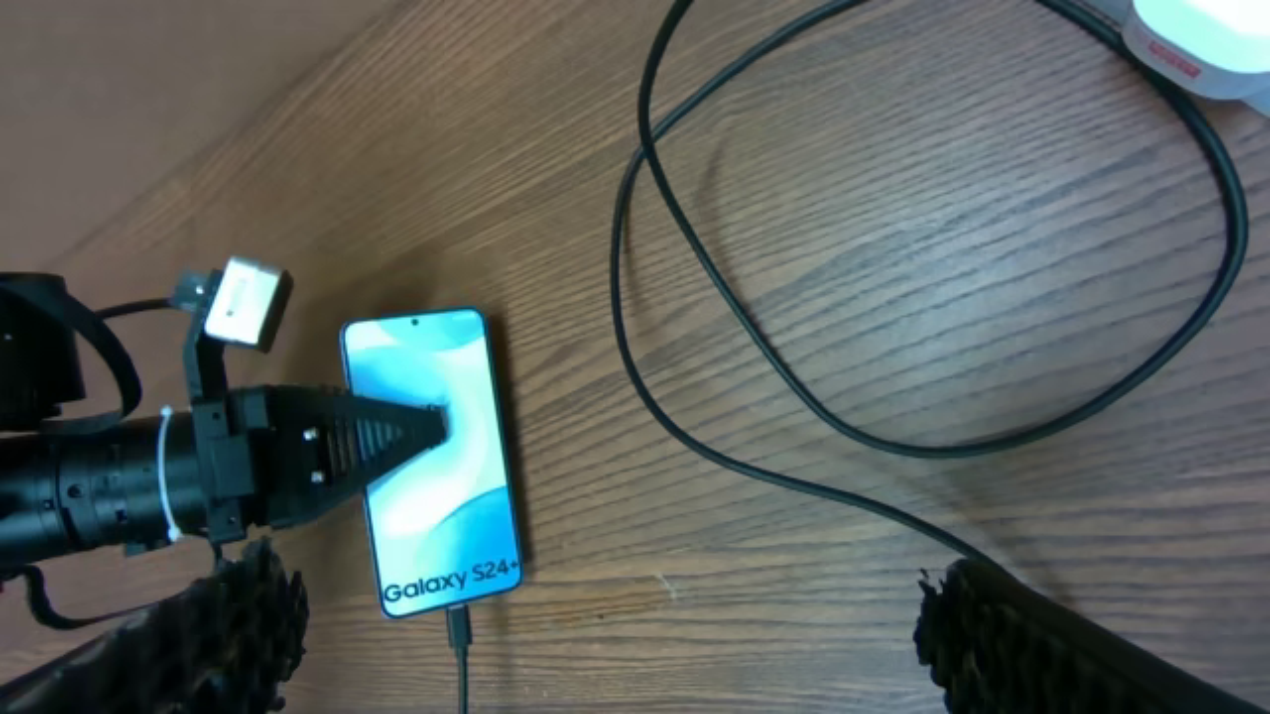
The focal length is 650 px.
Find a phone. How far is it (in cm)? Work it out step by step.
Location: (417, 356)
Opposite edges: (411, 313), (454, 603)
Span in the image = sqrt((454 - 411)**2 + (603 - 313)**2) = 293 px
True span ~ 15.9 cm
Depth = focal length * true span / span in the image = 650 * 15.9 / 293 = 35.3 cm
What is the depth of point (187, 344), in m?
0.294
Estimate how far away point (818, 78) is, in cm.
29.5
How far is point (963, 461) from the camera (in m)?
0.265
